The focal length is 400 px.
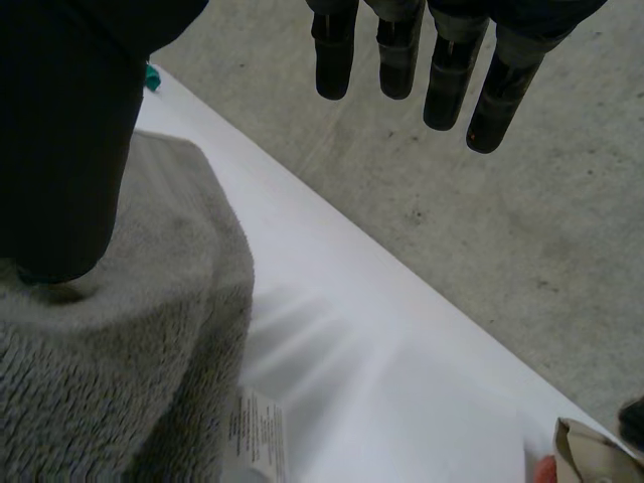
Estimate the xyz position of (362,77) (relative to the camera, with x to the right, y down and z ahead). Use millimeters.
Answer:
(72, -260, 640)

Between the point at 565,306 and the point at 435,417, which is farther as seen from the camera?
the point at 565,306

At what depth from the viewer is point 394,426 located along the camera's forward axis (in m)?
0.27

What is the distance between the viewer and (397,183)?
634 mm

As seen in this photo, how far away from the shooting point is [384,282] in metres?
0.51

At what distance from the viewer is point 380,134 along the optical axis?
0.64 m

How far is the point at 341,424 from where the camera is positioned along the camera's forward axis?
23.7cm

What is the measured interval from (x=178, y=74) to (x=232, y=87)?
0.14 metres

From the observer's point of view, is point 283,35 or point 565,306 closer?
point 565,306

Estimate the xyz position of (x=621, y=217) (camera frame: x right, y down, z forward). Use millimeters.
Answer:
(401, -27, 519)

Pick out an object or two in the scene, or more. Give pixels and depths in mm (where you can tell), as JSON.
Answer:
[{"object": "towel", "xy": [122, 352]}, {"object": "white label", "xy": [257, 438], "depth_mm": 195}]

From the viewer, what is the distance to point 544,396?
0.50 meters

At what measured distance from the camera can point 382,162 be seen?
641mm

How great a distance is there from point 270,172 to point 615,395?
585mm

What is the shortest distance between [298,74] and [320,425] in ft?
1.98

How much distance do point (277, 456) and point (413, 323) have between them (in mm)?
281

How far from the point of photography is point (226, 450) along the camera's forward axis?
0.18m

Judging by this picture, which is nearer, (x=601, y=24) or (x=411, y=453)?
(x=411, y=453)
